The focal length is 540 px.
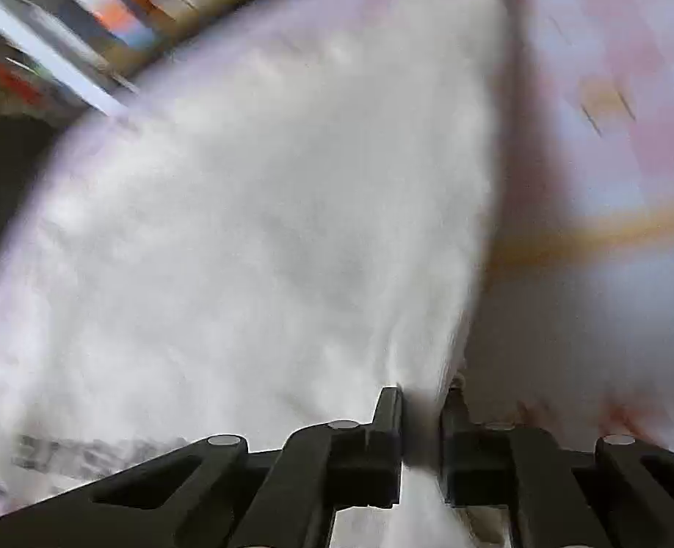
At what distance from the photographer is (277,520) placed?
0.07 m

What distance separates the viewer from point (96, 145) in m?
0.60

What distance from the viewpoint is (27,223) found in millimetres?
666

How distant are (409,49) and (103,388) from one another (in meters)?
0.28

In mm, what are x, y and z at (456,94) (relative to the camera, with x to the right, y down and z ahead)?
(52, -82, 236)

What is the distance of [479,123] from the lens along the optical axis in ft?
0.70

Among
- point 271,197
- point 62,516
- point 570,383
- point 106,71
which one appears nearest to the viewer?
point 62,516

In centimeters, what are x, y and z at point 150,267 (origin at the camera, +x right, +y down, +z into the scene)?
(-13.0, -0.5, 36.8)

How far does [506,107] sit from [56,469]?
1.209 ft

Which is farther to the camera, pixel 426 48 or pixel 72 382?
pixel 72 382

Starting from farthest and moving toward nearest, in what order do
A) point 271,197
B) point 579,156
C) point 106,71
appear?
point 106,71 → point 271,197 → point 579,156

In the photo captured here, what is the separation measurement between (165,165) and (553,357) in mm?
353

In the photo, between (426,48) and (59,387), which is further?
(59,387)

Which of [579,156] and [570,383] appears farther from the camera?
[579,156]

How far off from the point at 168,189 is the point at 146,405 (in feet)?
0.57

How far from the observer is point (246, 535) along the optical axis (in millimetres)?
63

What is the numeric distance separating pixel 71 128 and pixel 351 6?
1.814ft

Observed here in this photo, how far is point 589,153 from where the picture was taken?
0.20m

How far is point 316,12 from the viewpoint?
1.334 ft

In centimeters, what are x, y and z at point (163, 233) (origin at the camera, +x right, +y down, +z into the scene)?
(-12.4, -2.8, 37.7)

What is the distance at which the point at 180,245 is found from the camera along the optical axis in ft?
1.15

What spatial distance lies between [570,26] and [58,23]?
0.60 metres

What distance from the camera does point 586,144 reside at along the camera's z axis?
203 millimetres
